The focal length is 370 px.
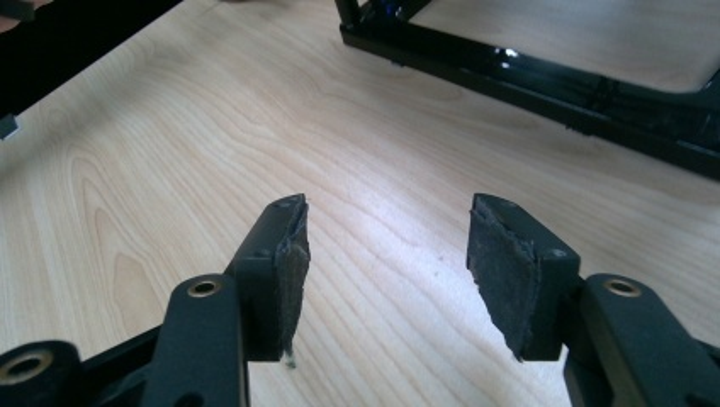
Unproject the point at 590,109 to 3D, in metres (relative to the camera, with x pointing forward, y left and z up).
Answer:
(0.180, -0.113, 0.046)

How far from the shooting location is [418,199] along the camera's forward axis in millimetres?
195

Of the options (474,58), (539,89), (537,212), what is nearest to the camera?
(537,212)

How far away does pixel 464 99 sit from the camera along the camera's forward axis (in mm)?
225

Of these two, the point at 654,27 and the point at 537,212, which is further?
the point at 654,27

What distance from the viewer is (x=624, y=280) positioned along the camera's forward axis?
67 millimetres

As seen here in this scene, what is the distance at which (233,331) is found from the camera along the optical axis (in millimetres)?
58

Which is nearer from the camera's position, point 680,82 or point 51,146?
point 680,82

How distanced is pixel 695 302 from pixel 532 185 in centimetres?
7.4

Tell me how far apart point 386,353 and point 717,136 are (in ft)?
0.540

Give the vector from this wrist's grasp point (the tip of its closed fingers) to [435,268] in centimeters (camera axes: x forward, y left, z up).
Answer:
(5.8, -2.6, -2.4)

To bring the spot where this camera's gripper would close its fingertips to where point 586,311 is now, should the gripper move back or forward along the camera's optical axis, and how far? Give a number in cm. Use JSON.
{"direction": "back", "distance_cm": 4.8}

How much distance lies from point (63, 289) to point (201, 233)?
0.101m

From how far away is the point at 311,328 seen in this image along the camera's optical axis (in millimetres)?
172

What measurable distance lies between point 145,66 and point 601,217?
0.436 metres

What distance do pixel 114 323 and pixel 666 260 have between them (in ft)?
0.894

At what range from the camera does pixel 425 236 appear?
0.595 feet

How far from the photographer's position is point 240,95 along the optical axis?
0.304 m

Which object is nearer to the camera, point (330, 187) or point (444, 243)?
point (444, 243)

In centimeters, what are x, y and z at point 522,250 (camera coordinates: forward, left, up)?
(7.3, -3.3, -0.9)

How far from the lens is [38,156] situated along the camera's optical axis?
0.352 m

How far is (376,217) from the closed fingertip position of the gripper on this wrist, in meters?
0.084

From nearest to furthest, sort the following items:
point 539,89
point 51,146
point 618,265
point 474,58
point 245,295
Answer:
point 245,295 < point 618,265 < point 539,89 < point 474,58 < point 51,146

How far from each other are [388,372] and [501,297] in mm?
86

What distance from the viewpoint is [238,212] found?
229 millimetres

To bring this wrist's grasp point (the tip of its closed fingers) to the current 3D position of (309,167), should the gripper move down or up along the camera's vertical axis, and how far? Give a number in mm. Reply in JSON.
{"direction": "up", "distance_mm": 29}

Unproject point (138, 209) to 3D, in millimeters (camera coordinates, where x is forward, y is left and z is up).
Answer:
(261, 157, -4)
